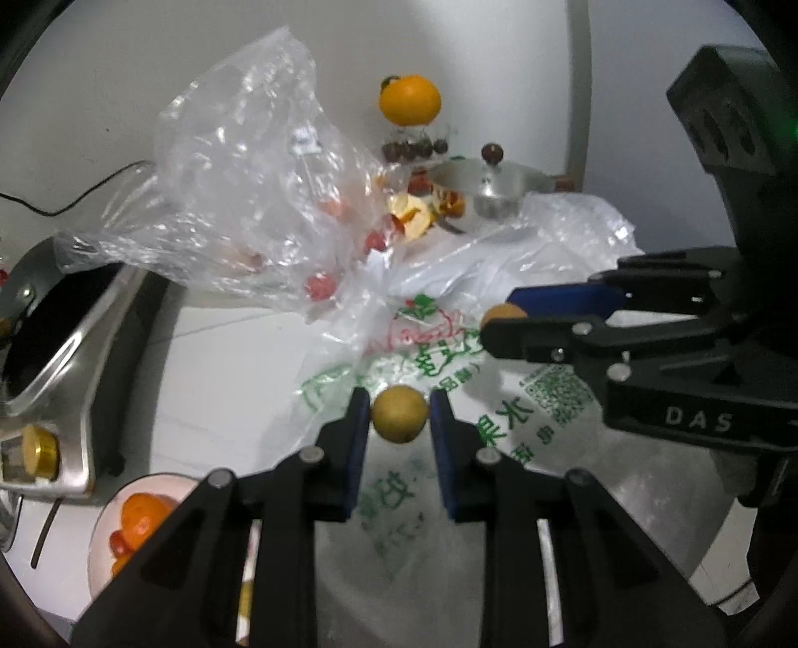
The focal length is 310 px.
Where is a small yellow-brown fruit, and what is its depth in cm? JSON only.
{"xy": [400, 410], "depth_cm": 11.5}
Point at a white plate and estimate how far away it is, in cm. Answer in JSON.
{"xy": [175, 487], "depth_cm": 13.2}
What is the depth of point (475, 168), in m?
0.352
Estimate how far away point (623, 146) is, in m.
0.375
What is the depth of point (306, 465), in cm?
7.3
